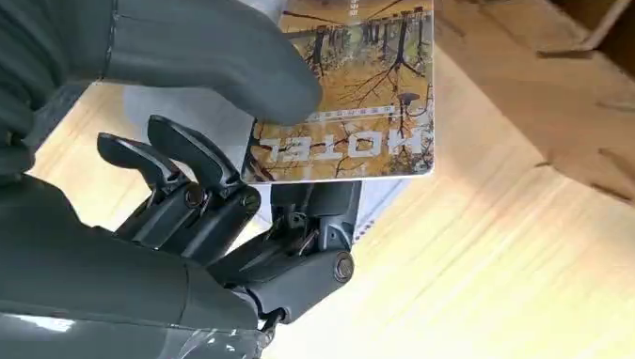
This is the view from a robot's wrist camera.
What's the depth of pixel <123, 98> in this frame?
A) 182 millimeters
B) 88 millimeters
A

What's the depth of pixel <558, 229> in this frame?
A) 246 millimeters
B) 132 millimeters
A

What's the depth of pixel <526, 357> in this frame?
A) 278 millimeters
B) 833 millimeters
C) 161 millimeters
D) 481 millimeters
A

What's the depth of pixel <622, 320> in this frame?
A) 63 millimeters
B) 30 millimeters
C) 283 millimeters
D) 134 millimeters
C

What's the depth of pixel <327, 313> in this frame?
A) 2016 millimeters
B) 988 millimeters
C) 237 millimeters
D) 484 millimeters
C

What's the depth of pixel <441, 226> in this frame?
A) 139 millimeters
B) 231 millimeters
B

